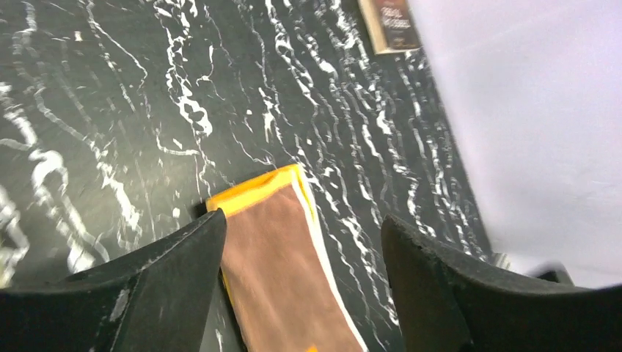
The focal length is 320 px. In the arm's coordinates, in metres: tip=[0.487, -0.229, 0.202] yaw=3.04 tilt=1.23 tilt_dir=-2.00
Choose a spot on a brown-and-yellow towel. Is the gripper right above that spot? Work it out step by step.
Brown-and-yellow towel: pixel (292, 317)
Where the gripper would land: (168, 233)
Offset right in the picture ≈ 0.129 m
Offset up in the picture ≈ -0.083 m
Picture right, in the arm's axes = (cos(yaw), sin(yaw)) = (cos(3.04), sin(3.04)) = (-0.995, 0.101)
Picture up, in the arm's axes = (-sin(yaw), cos(yaw)) = (-0.101, -0.995)
Move = offset right × picture right + offset up × picture up = 0.129 × (-0.995, 0.101) + (-0.083) × (-0.101, -0.995) = (-0.120, 0.096) m
Goal = tip + move = (0.487, -0.229) + (-0.120, 0.096) = (0.367, -0.133) m
Length of the move = √((-0.120)² + 0.096²) = 0.154 m
Lined up (within 0.02 m)? 0.154 ≥ 0.02, so no
